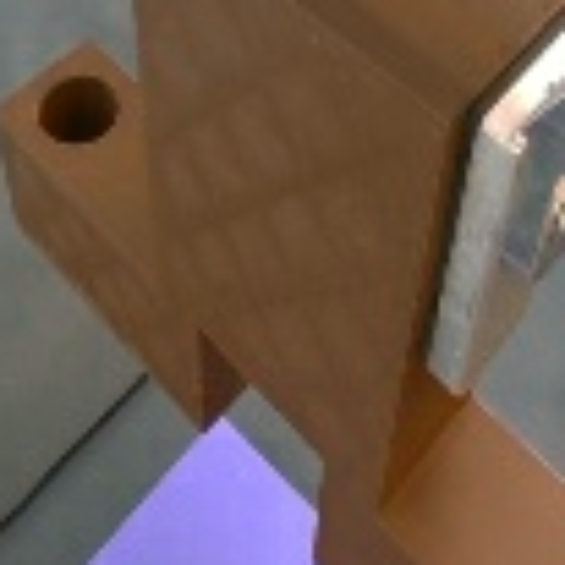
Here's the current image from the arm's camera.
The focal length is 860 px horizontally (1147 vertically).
> What is the depth value of the spot at column 117, row 68, in millimeters? No need to be exact.
Around 228 mm
> What's the 3D distance the spot at column 430, row 194 to the spot at column 277, row 139, in millimeters? No need to be exact.
Around 30 mm
> Between the spot at column 430, row 194 and the spot at column 271, row 529, which is nearer the lens?
The spot at column 430, row 194
